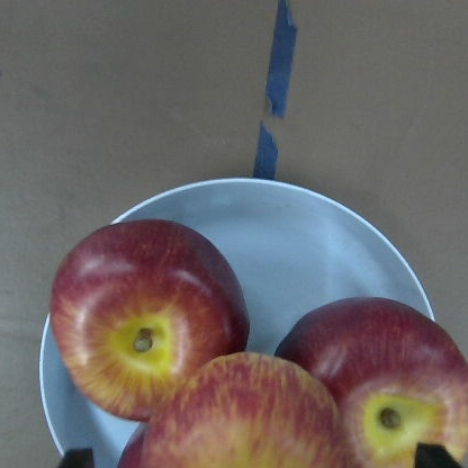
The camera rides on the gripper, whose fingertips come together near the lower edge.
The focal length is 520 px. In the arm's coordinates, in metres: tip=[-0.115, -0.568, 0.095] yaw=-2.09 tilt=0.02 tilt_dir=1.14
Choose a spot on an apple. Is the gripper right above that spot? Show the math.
Apple: pixel (149, 304)
Going straight down, the gripper lands at: (251, 459)
Offset right in the image: about -0.032 m
Offset up in the image: about 0.045 m
Image right, in the arm's axes = (cos(yaw), sin(yaw)) = (cos(-2.09), sin(-2.09)) = (-0.496, -0.868)
Image up, in the arm's axes = (-sin(yaw), cos(yaw)) = (0.868, -0.496)
Move = offset right * image right + offset up * image up = -0.032 * (-0.496, -0.868) + 0.045 * (0.868, -0.496) = (0.055, 0.005) m
Goal = tip + move = (-0.115, -0.568) + (0.055, 0.005) = (-0.060, -0.563) m
Length of the move = sqrt(0.055^2 + 0.005^2) = 0.055 m
Lined up (within 0.02 m)? 0.055 >= 0.02, so no
